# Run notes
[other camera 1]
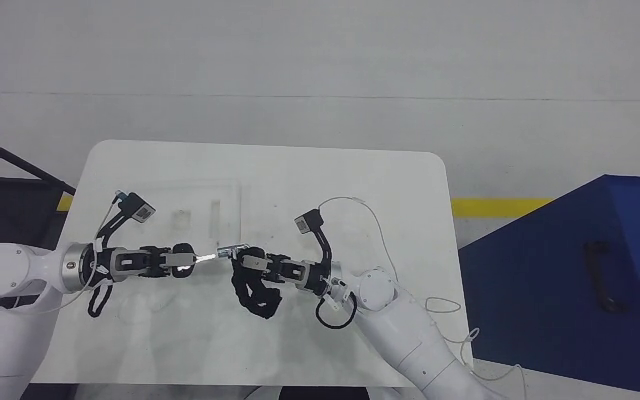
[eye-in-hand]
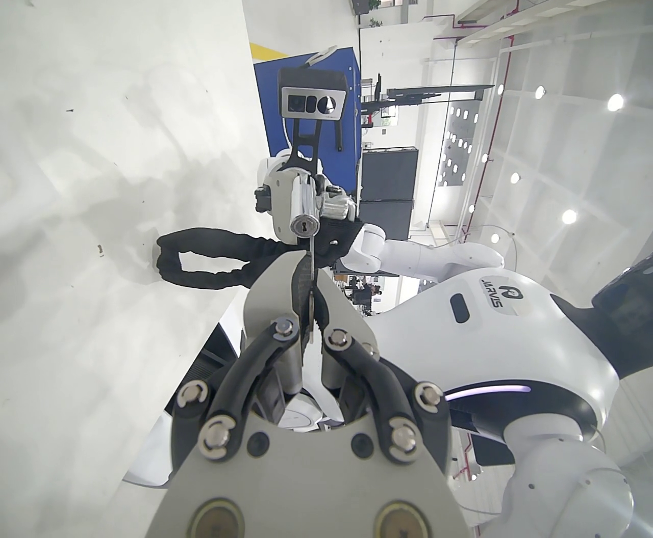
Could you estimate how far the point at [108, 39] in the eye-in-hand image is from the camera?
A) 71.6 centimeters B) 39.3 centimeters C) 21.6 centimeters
C)
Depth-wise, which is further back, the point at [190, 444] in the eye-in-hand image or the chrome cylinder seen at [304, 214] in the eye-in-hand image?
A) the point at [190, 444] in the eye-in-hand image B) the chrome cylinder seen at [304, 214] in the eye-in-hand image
B)
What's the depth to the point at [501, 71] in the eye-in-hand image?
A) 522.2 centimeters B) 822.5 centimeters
A)
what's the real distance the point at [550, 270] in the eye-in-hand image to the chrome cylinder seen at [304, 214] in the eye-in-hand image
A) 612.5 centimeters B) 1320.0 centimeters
A)
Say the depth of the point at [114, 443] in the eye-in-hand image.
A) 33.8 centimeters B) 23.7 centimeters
B)
